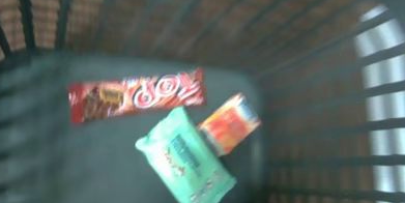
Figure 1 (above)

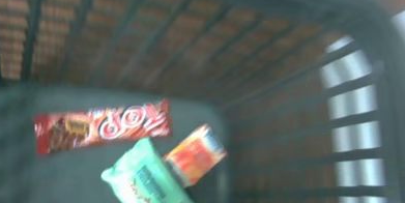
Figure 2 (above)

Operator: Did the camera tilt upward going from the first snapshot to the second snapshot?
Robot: yes
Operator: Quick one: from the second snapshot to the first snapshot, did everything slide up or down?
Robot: up
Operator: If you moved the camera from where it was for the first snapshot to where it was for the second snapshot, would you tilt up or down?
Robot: up
